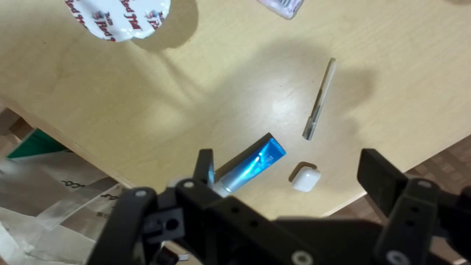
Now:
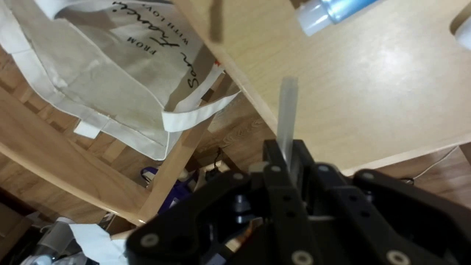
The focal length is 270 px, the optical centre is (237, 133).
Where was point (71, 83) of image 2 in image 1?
[39, 245]
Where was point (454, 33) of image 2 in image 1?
[291, 181]
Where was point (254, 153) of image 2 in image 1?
hidden
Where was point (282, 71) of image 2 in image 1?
hidden
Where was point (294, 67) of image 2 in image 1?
hidden
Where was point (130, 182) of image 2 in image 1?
out of view
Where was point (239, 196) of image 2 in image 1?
on the gripper
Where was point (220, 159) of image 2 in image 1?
hidden
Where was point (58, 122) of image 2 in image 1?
out of view
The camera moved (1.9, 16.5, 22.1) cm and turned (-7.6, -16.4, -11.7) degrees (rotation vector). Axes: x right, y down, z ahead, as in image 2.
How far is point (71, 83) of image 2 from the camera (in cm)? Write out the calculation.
In image 1: (39, 245)
Lens distortion: small
Corrected for the turn = (39, 245) rotated by (7.6, 16.4, 11.7) degrees = (132, 165)
Shift in y = 165 − 83 = 82 px
Pixels from centre = 165 − 133 = 32 px
Depth = (focal length × move down − pixels from centre × move ahead) / shift = (270 × 16.5 − 32 × 22.1) / 82 = (4455 − 707.2) / 82 = 3747.8 / 82 = 45.7 cm
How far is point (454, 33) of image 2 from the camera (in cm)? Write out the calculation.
In image 1: (291, 181)
Lens distortion: small
Corrected for the turn = (291, 181) rotated by (7.6, 16.4, 11.7) degrees = (368, 167)
Shift in y = 167 − 33 = 134 px
Pixels from centre = 167 − 133 = 34 px
Depth = (focal length × move down − pixels from centre × move ahead) / shift = (270 × 16.5 − 34 × 22.1) / 134 = (4455 − 751.4) / 134 = 3703.6 / 134 = 27.6 cm
